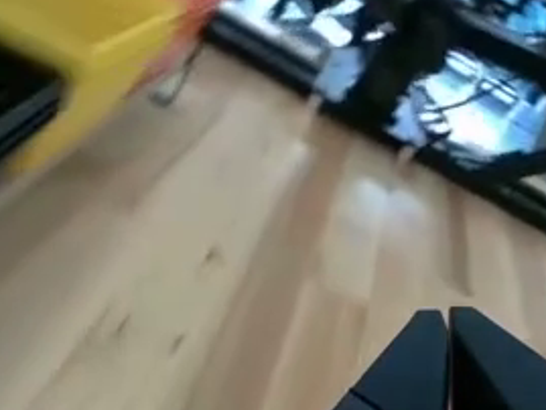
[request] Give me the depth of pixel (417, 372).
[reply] 7.8 centimetres
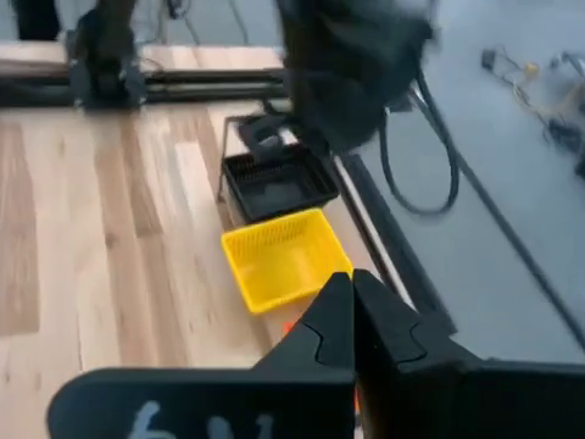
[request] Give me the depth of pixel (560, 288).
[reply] 191.6 centimetres
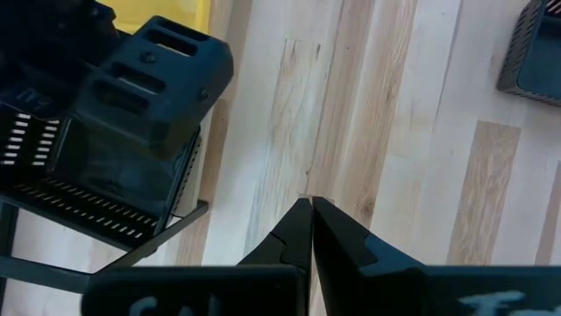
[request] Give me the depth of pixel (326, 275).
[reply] 8.2 centimetres
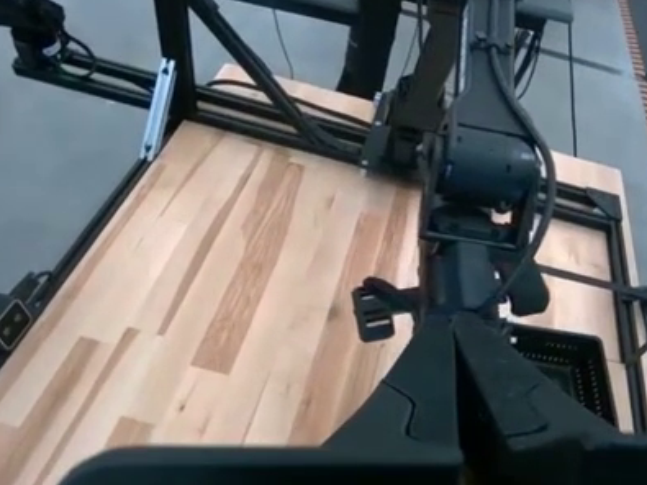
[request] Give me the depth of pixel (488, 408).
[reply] 7.0 centimetres
